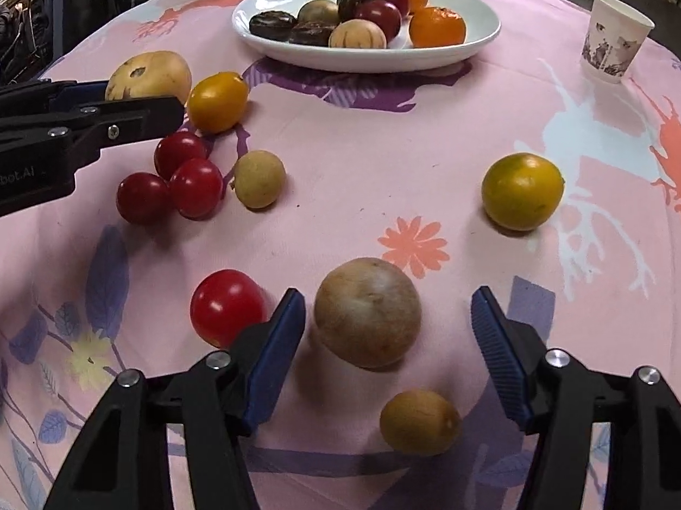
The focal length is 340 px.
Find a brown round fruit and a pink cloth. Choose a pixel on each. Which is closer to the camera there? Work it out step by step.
Brown round fruit: pixel (367, 306), depth ≈ 10.6 cm
Pink cloth: pixel (651, 265), depth ≈ 14.8 cm
Compare the depths: 10.6 < 14.8
Closer: brown round fruit
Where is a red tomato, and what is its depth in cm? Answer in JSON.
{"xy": [226, 301], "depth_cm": 10.8}
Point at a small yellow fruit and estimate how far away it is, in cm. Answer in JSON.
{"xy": [259, 171], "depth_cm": 14.9}
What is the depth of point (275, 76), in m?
0.232
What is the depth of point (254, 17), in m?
0.243
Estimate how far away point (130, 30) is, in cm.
31.0
